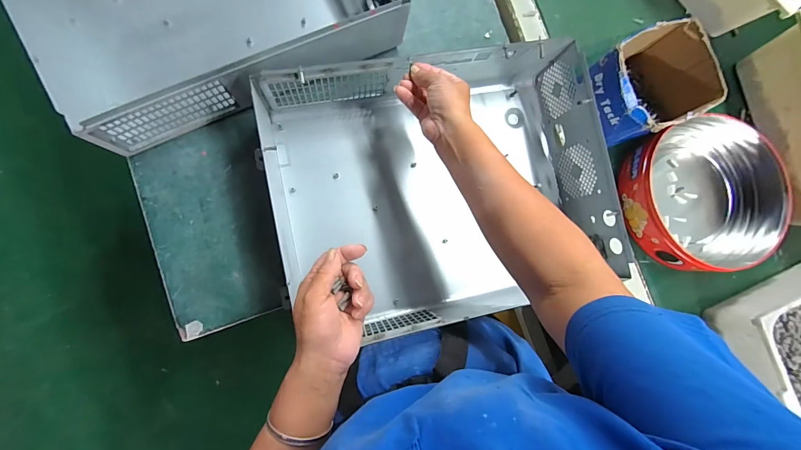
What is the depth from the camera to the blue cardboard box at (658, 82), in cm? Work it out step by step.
Edges: (596, 104), (716, 56)
True size across the view ≈ 19.7 cm
Apparent size = sqrt((716 - 596)^2 + (104 - 56)^2) = 129 px
Focal length ≈ 350 px
Depth = focal length * true size / apparent size = 350 * 19.7 / 129 = 53.4 cm
